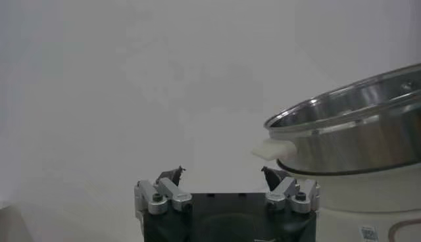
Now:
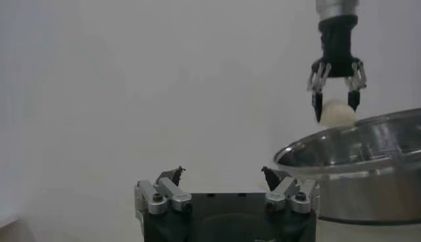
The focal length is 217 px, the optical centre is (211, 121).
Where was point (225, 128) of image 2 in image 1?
[215, 103]
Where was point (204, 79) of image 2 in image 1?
[190, 53]
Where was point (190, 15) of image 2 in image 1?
out of view
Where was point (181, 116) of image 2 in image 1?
[170, 93]
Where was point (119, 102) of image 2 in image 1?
[104, 81]
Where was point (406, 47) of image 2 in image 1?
[393, 13]
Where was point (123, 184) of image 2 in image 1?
[115, 165]
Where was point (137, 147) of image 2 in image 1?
[126, 127]
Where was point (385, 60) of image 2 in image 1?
[372, 27]
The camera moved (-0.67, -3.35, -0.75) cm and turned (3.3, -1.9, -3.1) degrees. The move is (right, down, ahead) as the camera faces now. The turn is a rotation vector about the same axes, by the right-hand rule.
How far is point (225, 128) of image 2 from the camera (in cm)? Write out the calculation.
Match in image 1: (215, 103)
Lens distortion: small
Corrected for the turn = (215, 103) rotated by (-3.3, 1.9, 3.1) degrees = (223, 116)
Disparity in y = 116 - 128 = -12 px
Pixels from centre = 116 - 121 = -5 px
Depth = (focal length · move down - pixels from centre · move ahead) / disparity = (217 · (-3.35) - (-5) · (-0.75)) / (-12) = (-726.95 - 3.75) / (-12) = -730.7 / (-12) = 60.9 cm
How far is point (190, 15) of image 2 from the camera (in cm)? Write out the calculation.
Match in image 1: out of view, so can't triangulate
Depth ≈ 59.2 cm
